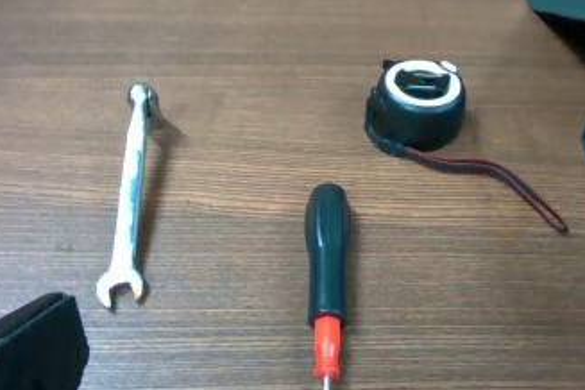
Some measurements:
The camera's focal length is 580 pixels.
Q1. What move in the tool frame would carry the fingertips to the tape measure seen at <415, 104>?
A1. 0.031 m right / 0.065 m down / 0.224 m forward

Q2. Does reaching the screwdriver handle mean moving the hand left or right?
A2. left

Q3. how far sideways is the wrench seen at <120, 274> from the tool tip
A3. 0.109 m left

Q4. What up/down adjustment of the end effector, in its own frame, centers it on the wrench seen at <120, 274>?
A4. 0.109 m down

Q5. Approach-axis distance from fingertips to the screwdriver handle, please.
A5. 0.164 m

